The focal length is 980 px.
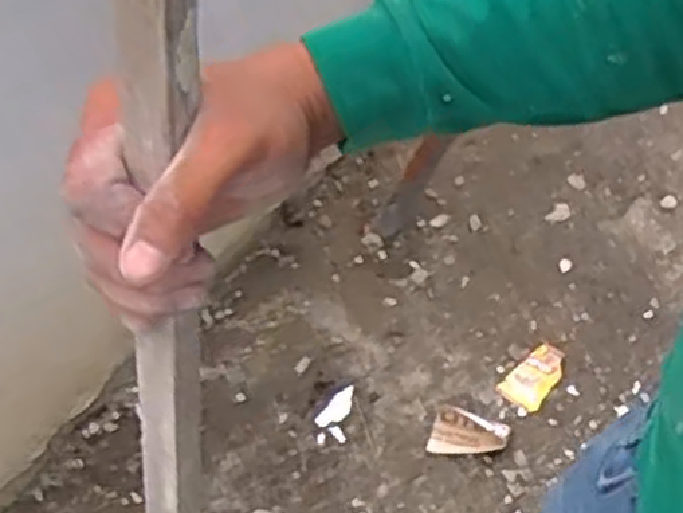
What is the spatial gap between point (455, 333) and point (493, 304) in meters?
0.09

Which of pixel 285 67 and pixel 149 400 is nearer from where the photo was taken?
pixel 285 67

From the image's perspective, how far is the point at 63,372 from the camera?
1.51 meters

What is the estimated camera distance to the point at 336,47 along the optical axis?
0.44 metres

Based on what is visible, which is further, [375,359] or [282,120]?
[375,359]

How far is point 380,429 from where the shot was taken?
156.6 cm

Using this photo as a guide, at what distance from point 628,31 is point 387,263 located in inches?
52.67

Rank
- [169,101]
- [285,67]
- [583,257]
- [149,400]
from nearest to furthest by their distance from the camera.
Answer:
[169,101]
[285,67]
[149,400]
[583,257]

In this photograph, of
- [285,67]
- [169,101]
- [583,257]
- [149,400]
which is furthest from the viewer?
[583,257]

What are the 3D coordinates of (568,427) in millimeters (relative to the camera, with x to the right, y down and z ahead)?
(361, 272, 1534)

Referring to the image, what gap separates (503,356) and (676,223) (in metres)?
0.42

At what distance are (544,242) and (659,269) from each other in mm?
207

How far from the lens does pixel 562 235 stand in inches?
68.83

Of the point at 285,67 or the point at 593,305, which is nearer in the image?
the point at 285,67

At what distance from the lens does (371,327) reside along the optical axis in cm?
169.6

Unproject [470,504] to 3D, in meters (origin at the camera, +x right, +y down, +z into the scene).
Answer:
(0.195, 0.376, 1.467)

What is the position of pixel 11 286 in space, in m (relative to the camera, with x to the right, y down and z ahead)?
(-0.430, 0.040, 1.312)

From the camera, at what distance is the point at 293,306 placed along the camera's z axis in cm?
172.6

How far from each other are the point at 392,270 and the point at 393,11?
4.357 feet

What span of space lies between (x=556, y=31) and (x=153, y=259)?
0.645 feet

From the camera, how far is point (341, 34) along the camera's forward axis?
1.439 ft

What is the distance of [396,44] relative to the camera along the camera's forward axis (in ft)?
1.41

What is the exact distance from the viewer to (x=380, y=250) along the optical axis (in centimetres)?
176.7
